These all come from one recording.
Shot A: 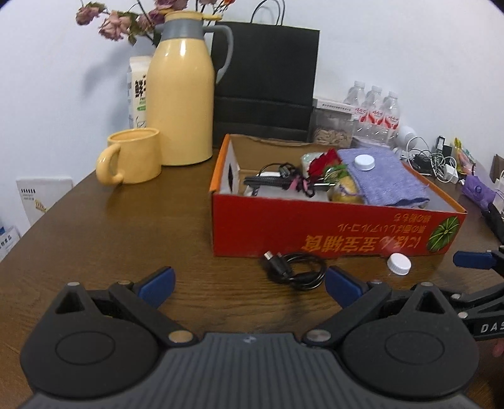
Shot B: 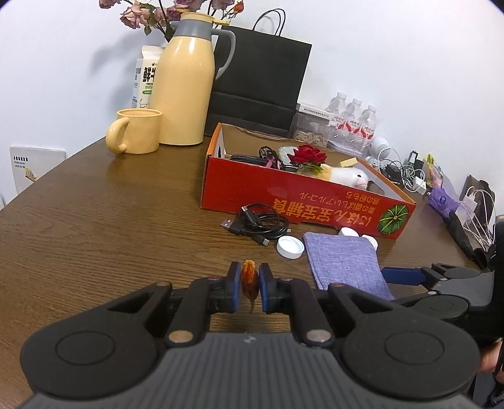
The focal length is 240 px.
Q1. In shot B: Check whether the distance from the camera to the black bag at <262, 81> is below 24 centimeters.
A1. nope

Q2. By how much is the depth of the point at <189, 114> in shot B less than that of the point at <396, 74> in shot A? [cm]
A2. 8 centimeters

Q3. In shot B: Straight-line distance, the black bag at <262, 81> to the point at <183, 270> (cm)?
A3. 55 centimeters

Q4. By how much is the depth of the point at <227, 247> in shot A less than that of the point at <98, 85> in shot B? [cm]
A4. 39 centimeters

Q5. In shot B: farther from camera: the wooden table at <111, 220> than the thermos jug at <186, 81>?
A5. nope

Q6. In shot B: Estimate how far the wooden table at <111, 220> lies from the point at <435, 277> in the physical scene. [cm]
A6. 34 centimeters

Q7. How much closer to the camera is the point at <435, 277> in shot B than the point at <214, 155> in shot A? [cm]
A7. 34 centimeters

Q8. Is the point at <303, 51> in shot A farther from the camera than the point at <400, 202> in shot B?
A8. yep

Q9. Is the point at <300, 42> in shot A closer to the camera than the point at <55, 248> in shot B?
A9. nope

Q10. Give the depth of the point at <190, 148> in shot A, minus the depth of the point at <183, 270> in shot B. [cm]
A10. 23 centimeters

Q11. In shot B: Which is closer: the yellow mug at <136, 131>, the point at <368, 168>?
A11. the yellow mug at <136, 131>

